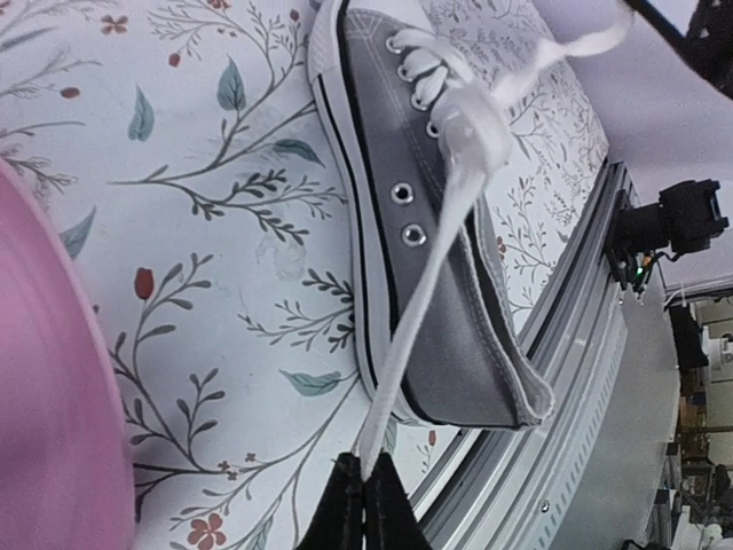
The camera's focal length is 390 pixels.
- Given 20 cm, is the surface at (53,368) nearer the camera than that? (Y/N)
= Y
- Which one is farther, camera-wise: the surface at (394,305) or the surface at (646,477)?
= surface at (646,477)
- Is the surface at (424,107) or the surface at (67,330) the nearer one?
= surface at (67,330)
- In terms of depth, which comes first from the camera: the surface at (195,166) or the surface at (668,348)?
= surface at (195,166)
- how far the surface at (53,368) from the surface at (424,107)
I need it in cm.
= 17.2
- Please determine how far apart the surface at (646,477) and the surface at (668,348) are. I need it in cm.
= 27.8
